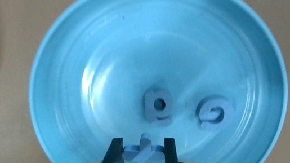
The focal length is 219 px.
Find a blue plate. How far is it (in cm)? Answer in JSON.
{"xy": [66, 70], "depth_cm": 17.6}
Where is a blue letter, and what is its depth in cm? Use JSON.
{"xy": [143, 153], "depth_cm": 14.9}
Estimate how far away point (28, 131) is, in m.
0.203
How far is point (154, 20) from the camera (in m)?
0.171
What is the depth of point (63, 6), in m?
0.173
